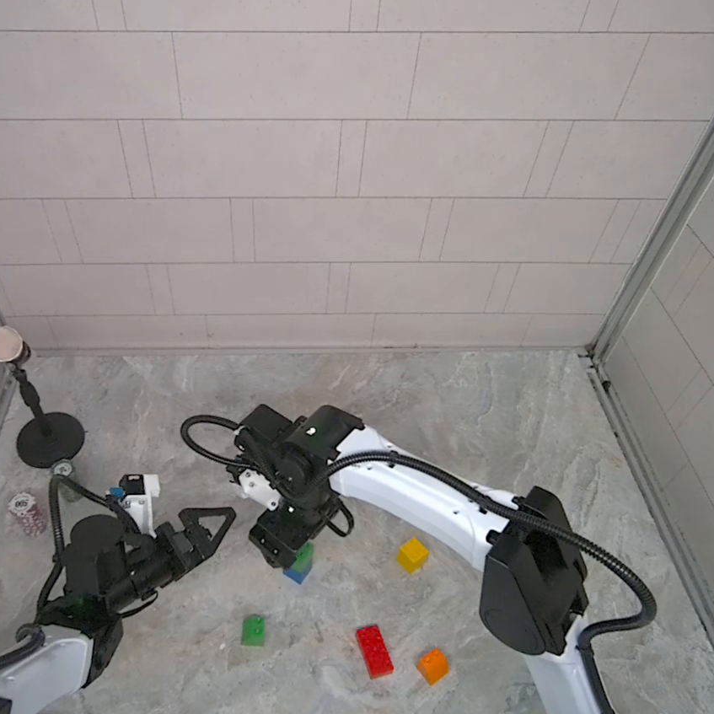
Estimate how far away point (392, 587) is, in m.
0.91
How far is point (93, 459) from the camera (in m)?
1.05
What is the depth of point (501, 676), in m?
0.83
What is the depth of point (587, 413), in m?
1.12
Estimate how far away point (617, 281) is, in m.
1.12
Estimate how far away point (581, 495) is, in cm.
100.8
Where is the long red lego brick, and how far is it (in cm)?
(372, 641), 84.2 cm
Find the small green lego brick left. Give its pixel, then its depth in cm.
(253, 631), 84.6 cm
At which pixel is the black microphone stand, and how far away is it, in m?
(54, 440), 1.060 m
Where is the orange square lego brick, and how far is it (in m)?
(435, 666), 0.822 m
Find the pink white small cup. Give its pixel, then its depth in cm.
(34, 523), 93.4 cm
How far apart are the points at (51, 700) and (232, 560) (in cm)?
39.2
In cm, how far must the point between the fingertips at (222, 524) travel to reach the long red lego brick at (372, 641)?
25.8
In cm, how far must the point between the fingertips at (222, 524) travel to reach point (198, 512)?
8.4
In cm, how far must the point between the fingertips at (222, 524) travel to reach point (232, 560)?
12.8
